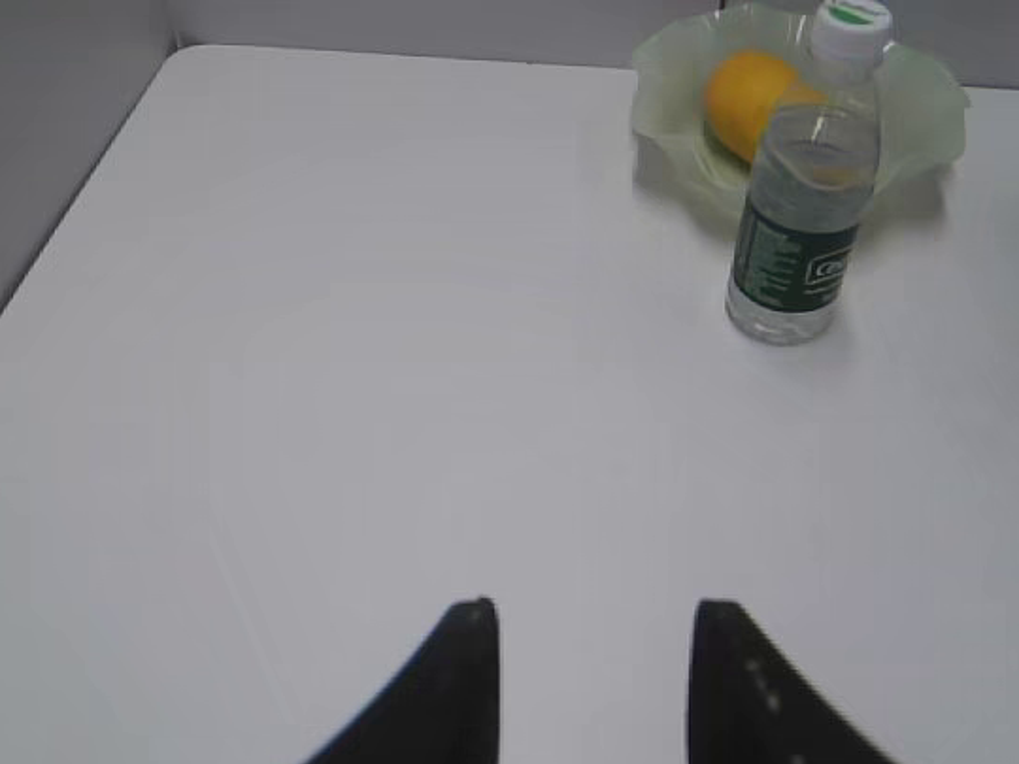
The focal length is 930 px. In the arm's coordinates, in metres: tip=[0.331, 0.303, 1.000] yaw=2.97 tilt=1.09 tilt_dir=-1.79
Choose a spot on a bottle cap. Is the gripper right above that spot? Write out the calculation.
Bottle cap: pixel (850, 29)
Spot straight below the gripper: below the image
Error right in the image ~ 0.116 m
Error up in the image ~ 0.321 m
Image right, in the arm's axes = (cos(yaw), sin(yaw)) = (cos(2.97), sin(2.97)) = (-0.985, 0.171)
Image up, in the arm's axes = (-sin(yaw), cos(yaw)) = (-0.171, -0.985)
Move = error right * image right + error up * image up = 0.116 * (-0.985, 0.171) + 0.321 * (-0.171, -0.985) = (-0.169, -0.296) m
Goal = tip + move = (0.331, 0.303) + (-0.169, -0.296) = (0.162, 0.007) m
Length of the move = sqrt((-0.169)**2 + (-0.296)**2) = 0.341 m
Lined up (within 0.02 m)? 0.341 >= 0.02, so no
